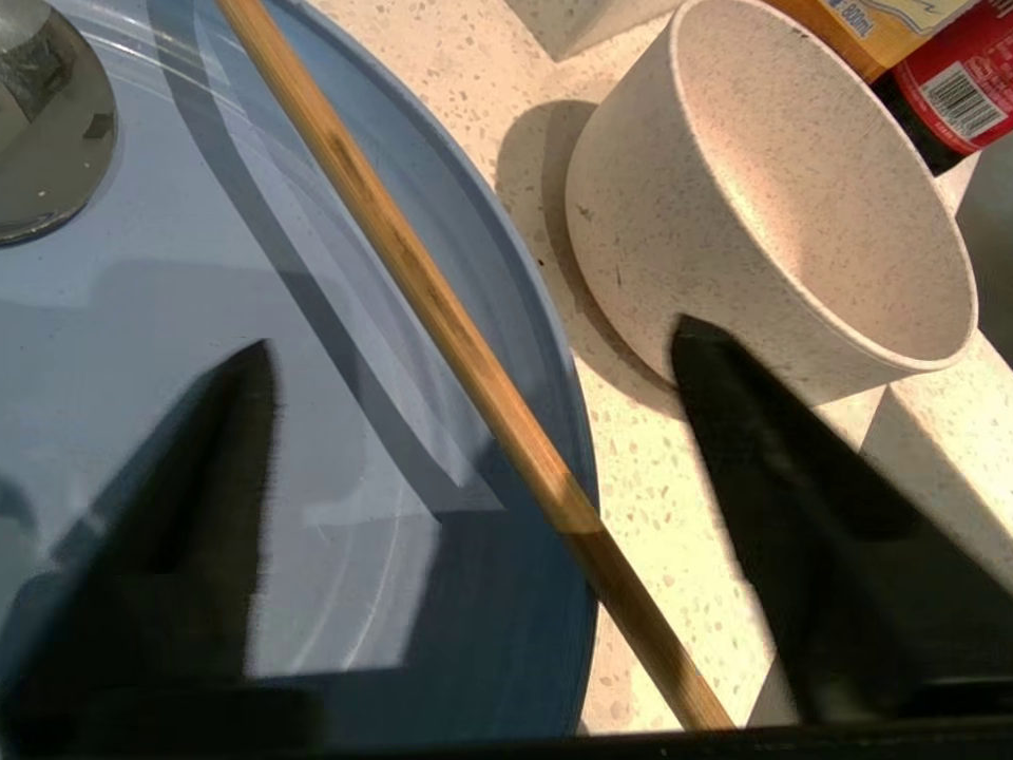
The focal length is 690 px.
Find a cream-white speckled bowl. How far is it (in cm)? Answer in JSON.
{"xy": [826, 262], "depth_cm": 22.0}
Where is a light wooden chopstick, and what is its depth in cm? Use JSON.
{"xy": [301, 103], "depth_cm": 12.2}
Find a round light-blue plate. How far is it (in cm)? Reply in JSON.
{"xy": [15, 355], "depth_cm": 11.4}
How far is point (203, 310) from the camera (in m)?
0.131
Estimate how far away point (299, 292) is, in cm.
14.0
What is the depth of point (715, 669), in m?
0.163
